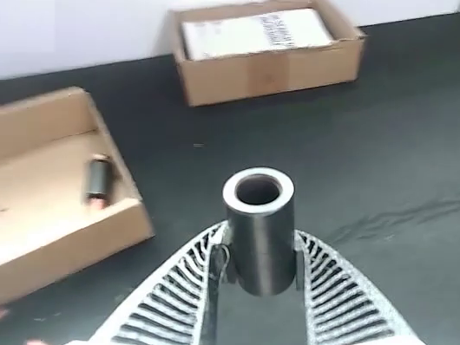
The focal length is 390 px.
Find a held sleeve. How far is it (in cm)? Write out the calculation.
Location: (260, 256)
Opposite edges: (255, 167), (260, 296)
Apparent span = √((260 - 255)² + (296 - 167)²) = 129 px
Real span ≈ 4.1 cm
Distance = focal length · real span / apparent span = 390 · 4.1 / 129 = 12.4 cm
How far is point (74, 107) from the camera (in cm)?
36.1
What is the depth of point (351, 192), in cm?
33.1
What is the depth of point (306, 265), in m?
0.11
